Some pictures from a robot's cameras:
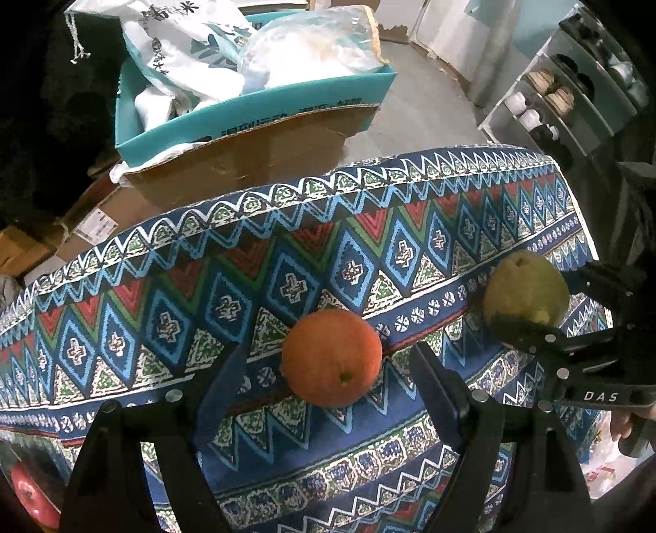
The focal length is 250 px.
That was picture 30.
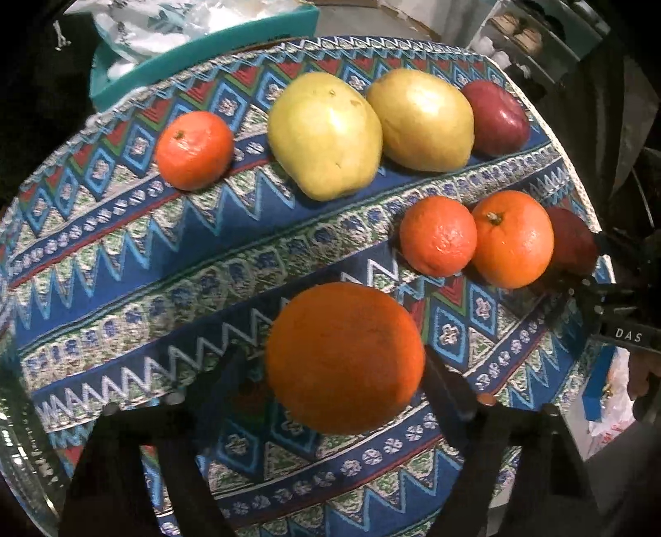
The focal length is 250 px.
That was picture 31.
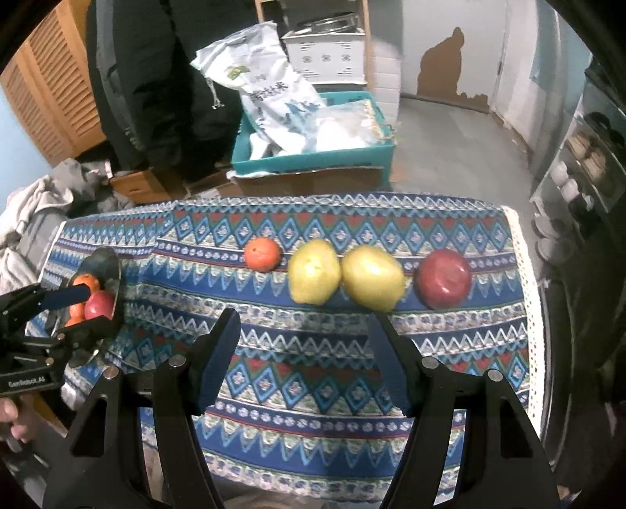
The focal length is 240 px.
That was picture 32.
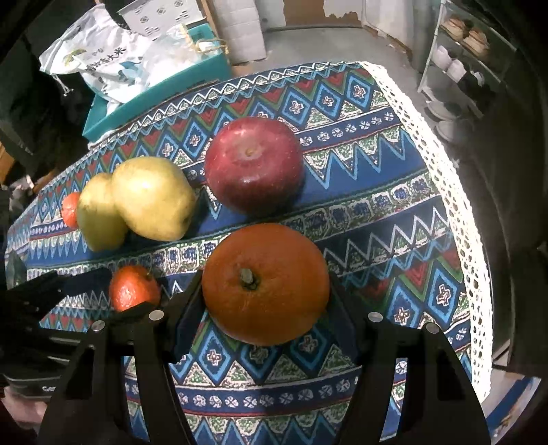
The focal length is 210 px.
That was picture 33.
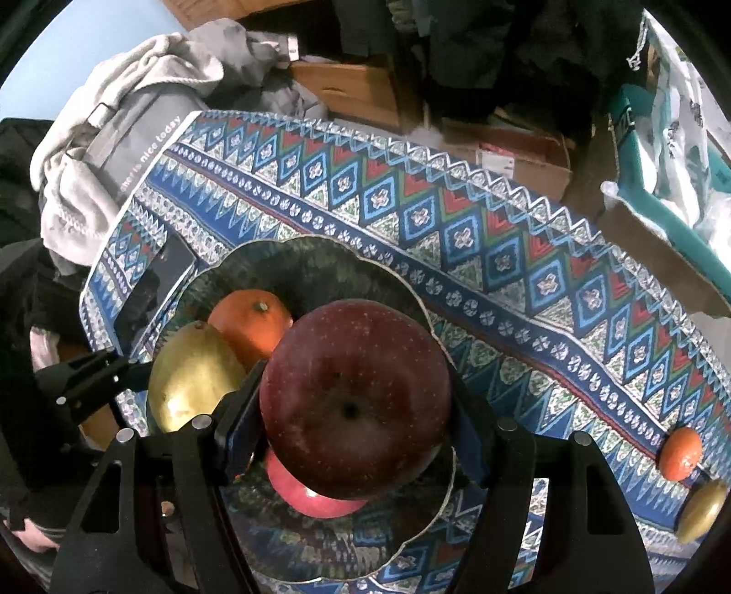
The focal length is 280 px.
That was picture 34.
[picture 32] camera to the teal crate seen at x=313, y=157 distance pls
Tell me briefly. Roughly 45.9 centimetres from the viewpoint.
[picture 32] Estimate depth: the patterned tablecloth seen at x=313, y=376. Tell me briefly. The depth is 25.5 centimetres.
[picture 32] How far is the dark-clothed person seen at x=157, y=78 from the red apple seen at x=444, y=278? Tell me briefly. Approximately 67.7 centimetres.
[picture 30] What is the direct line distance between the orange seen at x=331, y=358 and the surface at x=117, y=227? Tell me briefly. That's roughly 52.4 centimetres.
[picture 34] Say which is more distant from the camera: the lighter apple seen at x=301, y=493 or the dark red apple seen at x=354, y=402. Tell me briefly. the lighter apple
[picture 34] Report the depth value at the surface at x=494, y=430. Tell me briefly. It's roughly 7.0 centimetres from the lens.
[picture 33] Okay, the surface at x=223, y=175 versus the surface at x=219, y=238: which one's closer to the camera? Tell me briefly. I'd say the surface at x=223, y=175.
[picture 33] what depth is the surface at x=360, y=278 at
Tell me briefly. Roughly 13.4 centimetres.
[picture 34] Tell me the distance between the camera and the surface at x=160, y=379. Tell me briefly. The depth is 11.6 centimetres.
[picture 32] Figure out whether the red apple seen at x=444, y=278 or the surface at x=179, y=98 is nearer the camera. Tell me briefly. The red apple seen at x=444, y=278 is in front.
